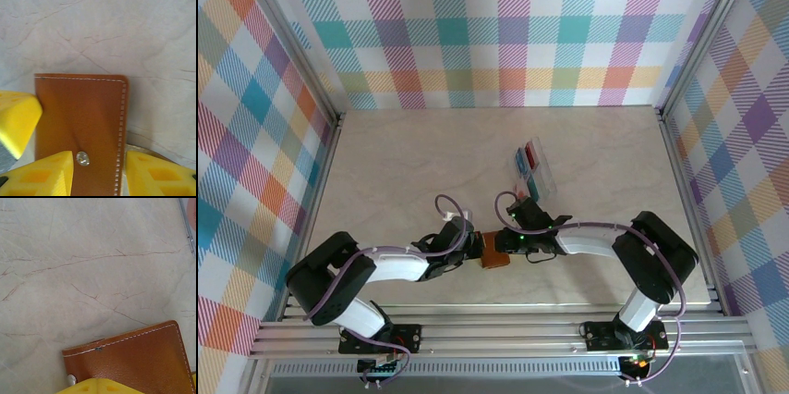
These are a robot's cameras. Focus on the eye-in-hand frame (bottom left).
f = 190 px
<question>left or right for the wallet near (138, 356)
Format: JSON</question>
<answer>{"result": "right"}</answer>
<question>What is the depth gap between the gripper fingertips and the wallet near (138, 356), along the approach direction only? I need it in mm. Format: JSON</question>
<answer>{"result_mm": 19}</answer>
